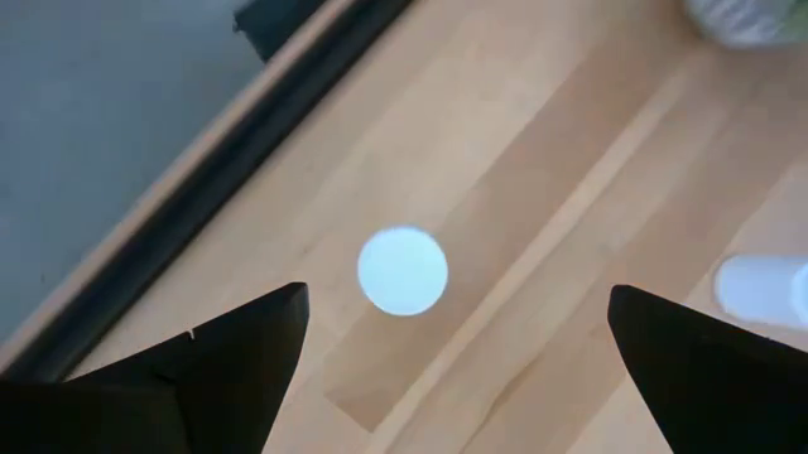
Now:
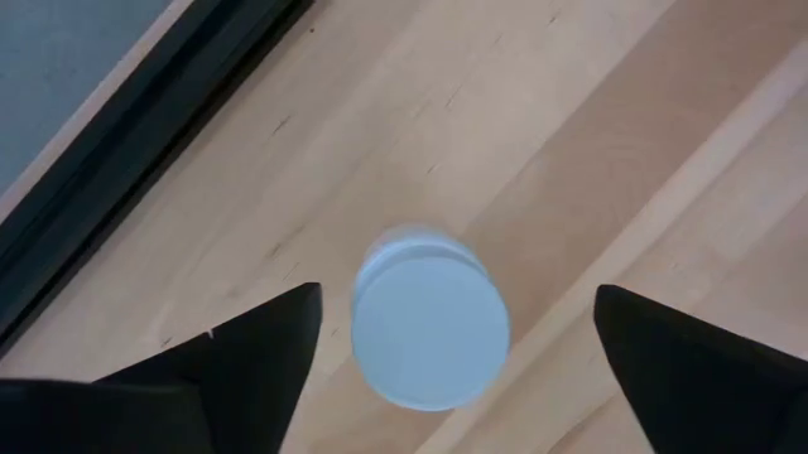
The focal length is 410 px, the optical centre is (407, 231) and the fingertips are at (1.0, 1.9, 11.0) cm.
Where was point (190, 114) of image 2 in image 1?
[250, 162]
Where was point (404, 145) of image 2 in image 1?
[386, 181]
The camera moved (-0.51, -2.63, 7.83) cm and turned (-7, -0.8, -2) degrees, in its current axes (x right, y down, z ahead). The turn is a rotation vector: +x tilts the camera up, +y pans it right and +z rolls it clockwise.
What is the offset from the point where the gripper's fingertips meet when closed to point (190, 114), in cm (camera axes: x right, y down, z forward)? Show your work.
In image 1: (250, 162)
Lens distortion: small
Corrected for the turn = (250, 162) rotated by (7, 0.8, 2) degrees = (255, 104)
Parallax in x = 255 − 190 = 65 px
Pixels from centre = 255 − 407 = -152 px
Depth = (focal length × move right − pixels from centre × move ahead) ÷ parallax = (410 × (-0.51) − (-152) × 7.83) ÷ 65 = (-209.1 − (-1190.16)) ÷ 65 = 981.06 ÷ 65 = 15.1 cm
Right of the camera = (x − centre x) × depth ÷ focal length = (190 − 407) × 15.1 ÷ 410 = -8.0 cm
Down from the camera = (y − centre y) × depth ÷ focal length = (114 − 231) × 15.1 ÷ 410 = -4.3 cm
Offset = (right, down, depth) − fingertips = (-8.0, -4.3, 15.1) − (1.0, 1.9, 11.0) = (-9.0, -6.2, 4.1) cm
Would the fingertips close on that exact spot? no
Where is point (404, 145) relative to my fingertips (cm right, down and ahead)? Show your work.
In image 1: (386, 181)
Lens distortion: small, but the parallax is too slight for a reliable depth
Depth by eye ≈ 16.0 cm
Right of the camera = (x − centre x) × depth ÷ focal length = (404 − 407) × 16.0 ÷ 410 = -0.1 cm
Down from the camera = (y − centre y) × depth ÷ focal length = (145 − 231) × 16.0 ÷ 410 = -3.4 cm
Offset = (right, down, depth) − fingertips = (-0.1, -3.4, 16.0) − (1.0, 1.9, 11.0) = (-1.1, -5.3, 5.0) cm
Would the fingertips close on that exact spot? no
